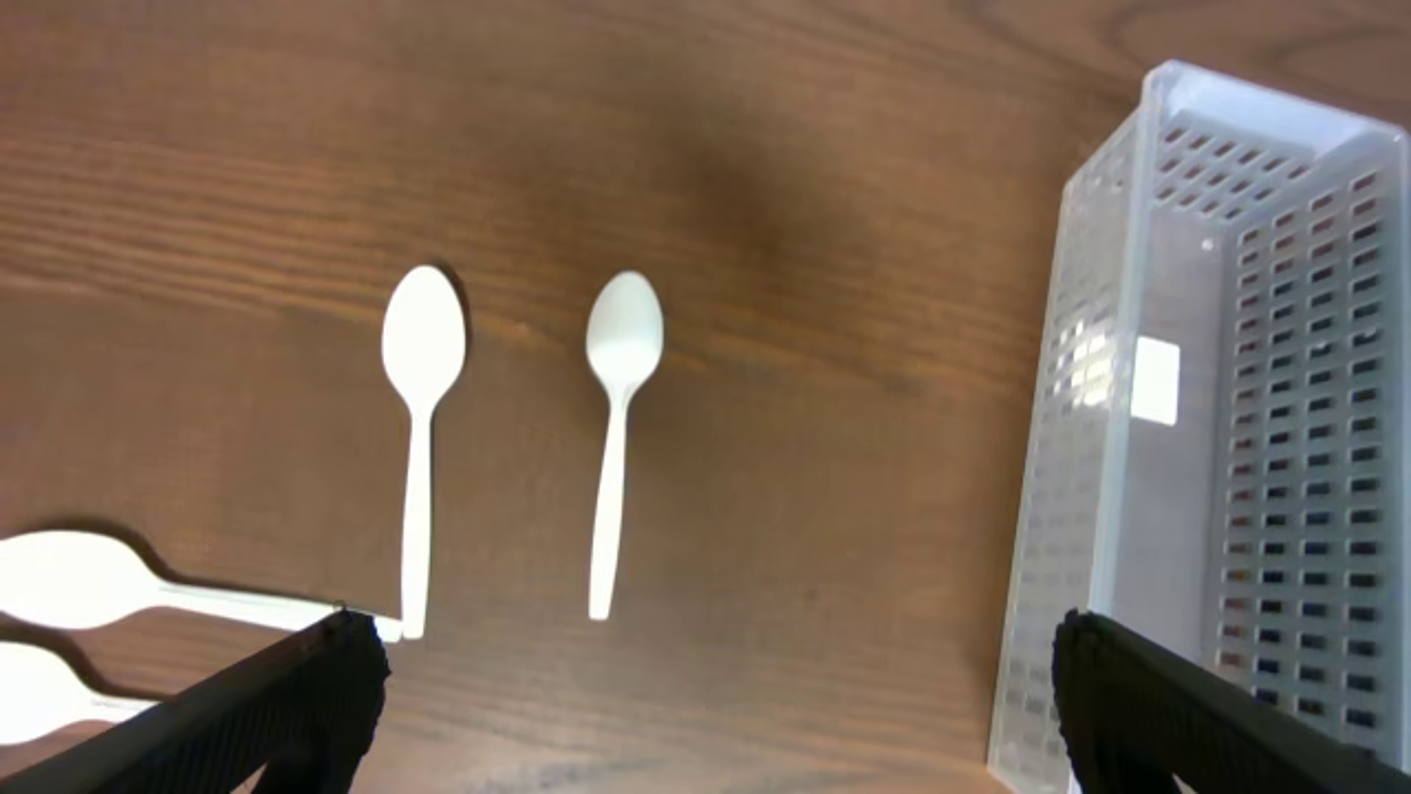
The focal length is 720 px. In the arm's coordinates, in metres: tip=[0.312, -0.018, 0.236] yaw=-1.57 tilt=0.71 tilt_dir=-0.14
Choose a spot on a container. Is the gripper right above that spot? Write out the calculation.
Container: pixel (1213, 510)
Where the gripper would land: (640, 600)
Offset right in the picture ≈ 0.294 m
Offset up in the picture ≈ 0.047 m
Picture right, in the arm's axes = (cos(yaw), sin(yaw)) = (cos(-1.57), sin(-1.57)) = (0.001, -1.000)
Picture up, in the arm's axes = (-sin(yaw), cos(yaw)) = (1.000, 0.001)
Move = offset right × picture right + offset up × picture up = 0.294 × (0.001, -1.000) + 0.047 × (1.000, 0.001) = (0.047, -0.294) m
Target = tip + move = (0.312, -0.018) + (0.047, -0.294) = (0.359, -0.312) m
Length of the move = √(0.047² + (-0.294)²) = 0.298 m
Lined up (within 0.02 m)? 0.298 ≥ 0.02, so no
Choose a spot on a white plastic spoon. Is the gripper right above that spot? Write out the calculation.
White plastic spoon: pixel (76, 576)
Where the gripper would land: (640, 600)
Offset right in the picture ≈ -0.239 m
Offset up in the picture ≈ 0.006 m
Picture right, in the arm's axes = (cos(yaw), sin(yaw)) = (cos(-1.57), sin(-1.57)) = (0.001, -1.000)
Picture up, in the arm's axes = (-sin(yaw), cos(yaw)) = (1.000, 0.001)
Move = offset right × picture right + offset up × picture up = -0.239 × (0.001, -1.000) + 0.006 × (1.000, 0.001) = (0.006, 0.239) m
Target = tip + move = (0.312, -0.018) + (0.006, 0.239) = (0.318, 0.221) m
Length of the move = √(0.006² + 0.239²) = 0.239 m
Lined up (within 0.02 m)? 0.239 ≥ 0.02, so no
